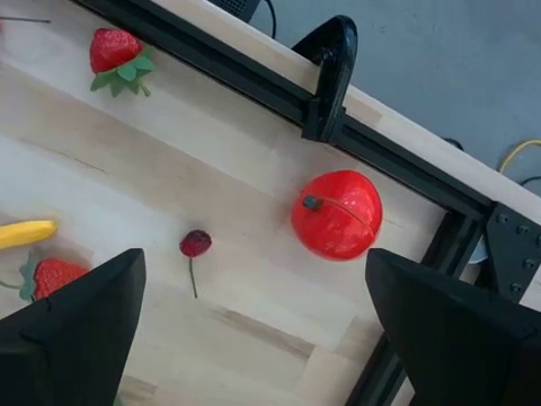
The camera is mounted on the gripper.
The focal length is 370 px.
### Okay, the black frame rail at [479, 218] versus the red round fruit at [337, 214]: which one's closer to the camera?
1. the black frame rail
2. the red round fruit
2. the red round fruit

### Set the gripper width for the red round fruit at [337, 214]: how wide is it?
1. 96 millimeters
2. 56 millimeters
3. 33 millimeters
2. 56 millimeters

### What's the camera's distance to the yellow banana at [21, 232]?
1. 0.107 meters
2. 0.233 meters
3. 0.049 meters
2. 0.233 meters

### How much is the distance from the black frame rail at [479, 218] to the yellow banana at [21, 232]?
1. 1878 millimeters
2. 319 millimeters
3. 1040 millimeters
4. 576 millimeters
2. 319 millimeters

